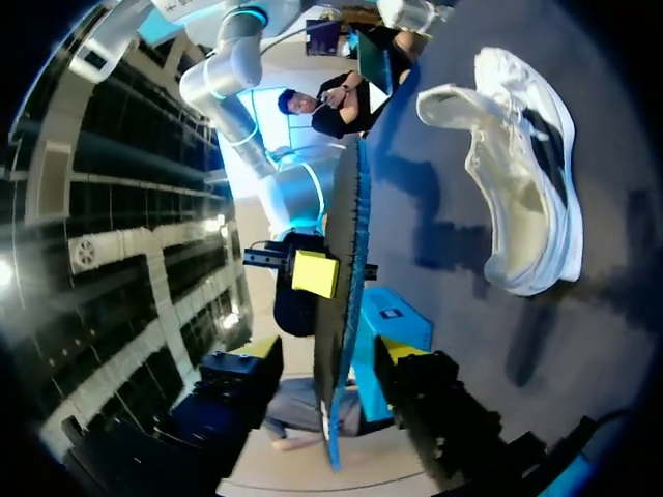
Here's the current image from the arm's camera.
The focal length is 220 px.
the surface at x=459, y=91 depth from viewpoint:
10 centimetres
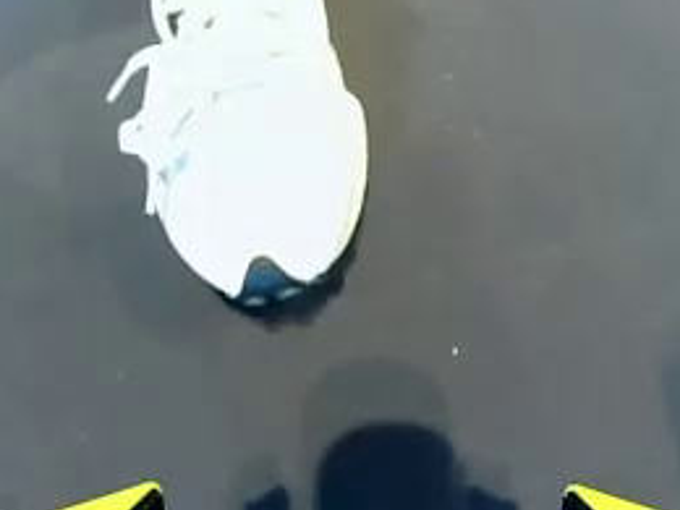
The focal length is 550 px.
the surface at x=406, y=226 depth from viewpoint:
27 centimetres
